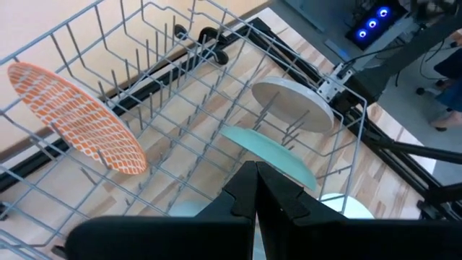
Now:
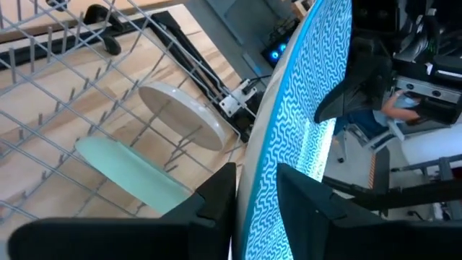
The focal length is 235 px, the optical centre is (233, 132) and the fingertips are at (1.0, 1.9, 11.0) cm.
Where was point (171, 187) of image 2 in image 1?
[298, 159]
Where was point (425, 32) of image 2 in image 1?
out of view
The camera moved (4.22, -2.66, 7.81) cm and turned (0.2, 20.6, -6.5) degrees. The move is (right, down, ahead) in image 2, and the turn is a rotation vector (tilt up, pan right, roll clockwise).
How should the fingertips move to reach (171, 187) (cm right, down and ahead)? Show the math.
In image 1: (298, 159)
Lens distortion: small
Corrected for the turn = (298, 159) rotated by (-0.2, -20.6, 6.5) degrees = (209, 161)
Disparity in x = 209 - 171 = 38 px
Pixels from centre = 209 - 233 = -24 px
Depth = (focal length * move right - pixels from centre * move ahead) / disparity = (235 * 4.22 - (-24) * 7.81) / 38 = (991.7 - (-187.44)) / 38 = 1179.14 / 38 = 31.0 cm
Right of the camera: about -8.3 cm
Down from the camera: about 7.4 cm
From the fingertips = (right, down, depth) - fingertips = (-8.3, 7.4, 31.0) - (1.0, 1.9, 11.0) = (-9.3, 5.5, 20.0) cm
Would closing now pinch that exact spot? no
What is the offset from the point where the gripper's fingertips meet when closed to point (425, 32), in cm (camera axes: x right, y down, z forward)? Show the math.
In image 1: out of view, so can't triangulate
Depth: about 23.9 cm
Right of the camera: about 19.9 cm
Down from the camera: about -10.3 cm
From the fingertips = (right, down, depth) - fingertips = (19.9, -10.3, 23.9) - (1.0, 1.9, 11.0) = (18.9, -12.2, 12.9) cm
Would closing now pinch that exact spot? no
